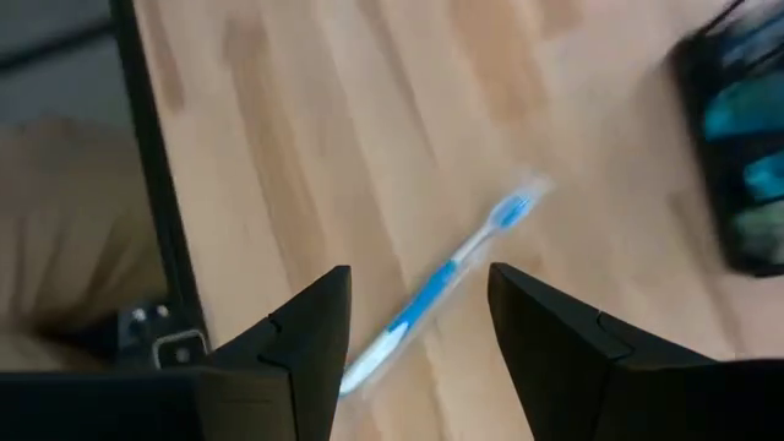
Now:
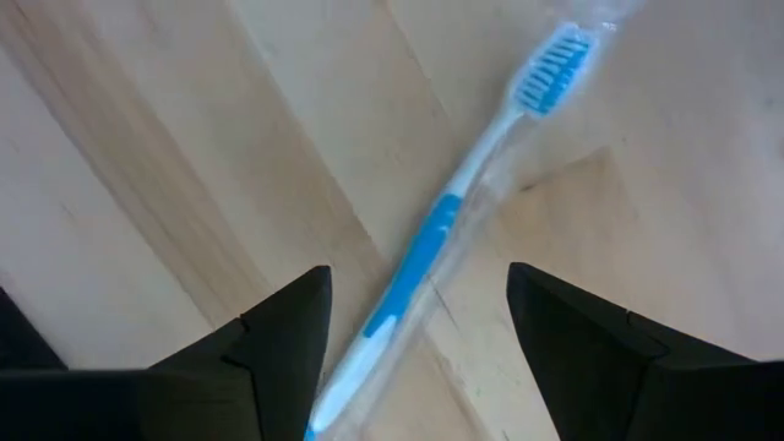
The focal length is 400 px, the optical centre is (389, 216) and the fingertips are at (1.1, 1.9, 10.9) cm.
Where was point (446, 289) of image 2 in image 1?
[439, 317]
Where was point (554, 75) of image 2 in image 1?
[510, 210]
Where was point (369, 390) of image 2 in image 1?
[377, 375]
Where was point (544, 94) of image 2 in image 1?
[503, 220]
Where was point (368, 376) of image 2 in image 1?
[381, 362]
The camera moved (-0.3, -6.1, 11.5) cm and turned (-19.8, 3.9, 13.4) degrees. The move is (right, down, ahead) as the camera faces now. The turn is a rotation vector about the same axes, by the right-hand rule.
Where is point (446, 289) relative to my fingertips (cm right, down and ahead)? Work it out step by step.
In image 1: (439, 317)
Lens distortion: small
Without the rotation = (439, 317) rotated by (19.8, -3.9, -13.4) degrees = (416, 167)
Disparity in y = 167 − 289 = -122 px
Pixels from centre = 167 − 216 = -49 px
Depth = (focal length × move down − pixels from centre × move ahead) ÷ disparity = (400 × (-6.1) − (-49) × 11.5) ÷ (-122) = (-2440 − (-563.5)) ÷ (-122) = -1876.5 ÷ (-122) = 15.4 cm
Right of the camera = (x − centre x) × depth ÷ focal length = (446 − 389) × 15.4 ÷ 400 = 2.2 cm
Down from the camera = (y − centre y) × depth ÷ focal length = (289 − 216) × 15.4 ÷ 400 = 2.8 cm
From the fingertips = (right, down, depth) − fingertips = (2.2, 2.8, 15.4) − (1.1, 1.9, 10.9) = (1.1, 0.9, 4.5) cm
Between the fingers? no
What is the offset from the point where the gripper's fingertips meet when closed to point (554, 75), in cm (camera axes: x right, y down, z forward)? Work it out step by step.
In image 1: (510, 210)
Lens distortion: small
Without the rotation = (510, 210) rotated by (19.8, -3.9, -13.4) degrees = (467, 40)
Disparity in x = 467 − 554 = -87 px
Pixels from centre = 467 − 389 = 78 px
Depth = (focal length × move right − pixels from centre × move ahead) ÷ disparity = (400 × (-0.3) − 78 × 11.5) ÷ (-87) = (-120 − 897) ÷ (-87) = -1017 ÷ (-87) = 11.7 cm
Right of the camera = (x − centre x) × depth ÷ focal length = (554 − 389) × 11.7 ÷ 400 = 4.8 cm
Down from the camera = (y − centre y) × depth ÷ focal length = (75 − 216) × 11.7 ÷ 400 = -4.1 cm
From the fingertips = (right, down, depth) − fingertips = (4.8, -4.1, 11.7) − (1.1, 1.9, 10.9) = (3.7, -6.0, 0.8) cm
Between the fingers? no
